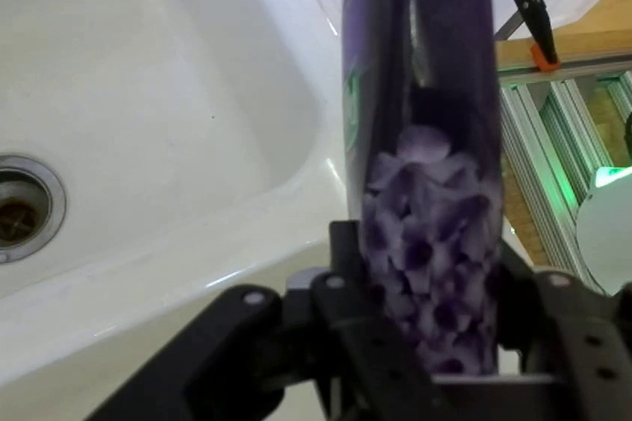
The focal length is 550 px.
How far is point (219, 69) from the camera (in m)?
0.612
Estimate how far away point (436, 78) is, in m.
0.125
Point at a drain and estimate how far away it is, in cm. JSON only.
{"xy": [1, 208], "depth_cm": 55.3}
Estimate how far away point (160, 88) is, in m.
0.608
